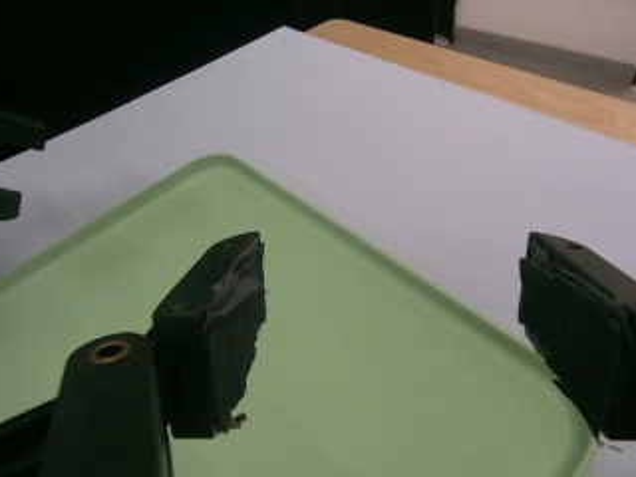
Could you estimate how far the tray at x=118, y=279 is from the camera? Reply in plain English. That's 35.1 centimetres.
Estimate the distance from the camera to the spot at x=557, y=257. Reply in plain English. Roughly 8.3 centimetres from the viewpoint.
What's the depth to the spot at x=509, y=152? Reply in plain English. Estimated at 36.9 centimetres.
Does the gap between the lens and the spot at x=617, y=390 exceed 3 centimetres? yes
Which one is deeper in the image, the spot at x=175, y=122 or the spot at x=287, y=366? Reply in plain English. The spot at x=175, y=122 is farther.
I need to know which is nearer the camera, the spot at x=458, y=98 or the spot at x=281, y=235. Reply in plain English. The spot at x=281, y=235 is nearer.
